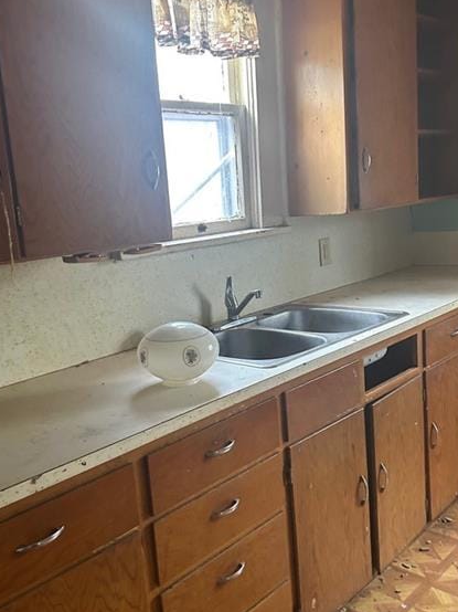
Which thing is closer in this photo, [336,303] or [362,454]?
[362,454]

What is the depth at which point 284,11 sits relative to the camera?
8.30ft

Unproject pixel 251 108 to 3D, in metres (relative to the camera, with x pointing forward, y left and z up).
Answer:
(2.51, -0.08, 0.75)

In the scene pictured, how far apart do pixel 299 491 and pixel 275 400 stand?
30cm

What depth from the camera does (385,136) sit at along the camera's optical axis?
2.68m

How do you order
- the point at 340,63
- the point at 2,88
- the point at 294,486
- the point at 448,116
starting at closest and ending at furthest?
the point at 2,88 → the point at 294,486 → the point at 340,63 → the point at 448,116

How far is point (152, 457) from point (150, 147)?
0.78 m

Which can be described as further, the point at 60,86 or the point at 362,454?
the point at 362,454

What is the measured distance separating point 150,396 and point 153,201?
50cm

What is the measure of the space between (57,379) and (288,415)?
644mm

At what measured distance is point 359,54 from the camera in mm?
2498

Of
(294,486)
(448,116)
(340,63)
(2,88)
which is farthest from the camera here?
(448,116)

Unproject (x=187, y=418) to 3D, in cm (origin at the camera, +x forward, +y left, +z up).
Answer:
(146, 9, -25)

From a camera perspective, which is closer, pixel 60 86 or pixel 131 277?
pixel 60 86

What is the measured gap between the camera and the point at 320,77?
2.51 metres

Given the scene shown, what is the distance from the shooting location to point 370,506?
7.10 feet

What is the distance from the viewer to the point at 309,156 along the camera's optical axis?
2.59m

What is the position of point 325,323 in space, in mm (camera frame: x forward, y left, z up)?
(2494, -363, -65)

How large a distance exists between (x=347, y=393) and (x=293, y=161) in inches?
41.5

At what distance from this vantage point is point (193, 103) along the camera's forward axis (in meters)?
2.31

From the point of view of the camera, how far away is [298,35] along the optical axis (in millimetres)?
2531

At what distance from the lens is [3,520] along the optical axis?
1.14 metres

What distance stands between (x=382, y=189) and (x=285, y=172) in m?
0.40
